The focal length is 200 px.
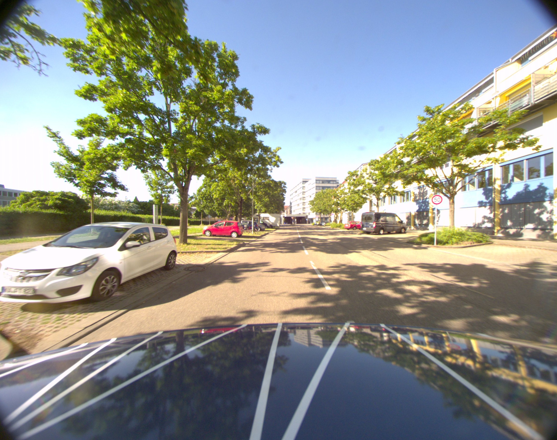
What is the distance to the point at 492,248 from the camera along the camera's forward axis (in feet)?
36.2

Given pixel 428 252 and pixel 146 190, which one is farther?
pixel 146 190

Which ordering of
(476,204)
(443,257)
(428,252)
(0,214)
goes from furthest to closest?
(476,204), (0,214), (428,252), (443,257)

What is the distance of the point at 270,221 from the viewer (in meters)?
39.6

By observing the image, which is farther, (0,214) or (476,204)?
(476,204)

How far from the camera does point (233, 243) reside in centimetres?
1362

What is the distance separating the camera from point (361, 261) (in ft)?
26.8

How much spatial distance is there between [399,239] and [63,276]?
770 inches

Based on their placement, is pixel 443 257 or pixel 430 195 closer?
pixel 443 257

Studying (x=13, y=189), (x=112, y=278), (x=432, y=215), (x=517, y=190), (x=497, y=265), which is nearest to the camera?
(x=112, y=278)

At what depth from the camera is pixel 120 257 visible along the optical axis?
4291 mm

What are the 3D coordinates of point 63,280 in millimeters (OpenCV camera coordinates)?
(-3577, 1011, 3331)

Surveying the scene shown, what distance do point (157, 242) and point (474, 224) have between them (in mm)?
25976

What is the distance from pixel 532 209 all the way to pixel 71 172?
105ft

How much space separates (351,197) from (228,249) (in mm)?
28368

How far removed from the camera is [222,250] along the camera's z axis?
10.8 meters

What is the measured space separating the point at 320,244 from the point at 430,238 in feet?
22.9

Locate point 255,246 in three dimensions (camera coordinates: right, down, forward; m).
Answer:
(-1.45, 1.75, 12.91)

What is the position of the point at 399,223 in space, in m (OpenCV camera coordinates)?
(13.51, 0.44, 21.93)

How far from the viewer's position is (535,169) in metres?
16.5

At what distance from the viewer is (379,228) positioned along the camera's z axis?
20.6 meters

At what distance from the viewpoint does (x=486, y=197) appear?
58.5ft

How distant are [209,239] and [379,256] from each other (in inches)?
471
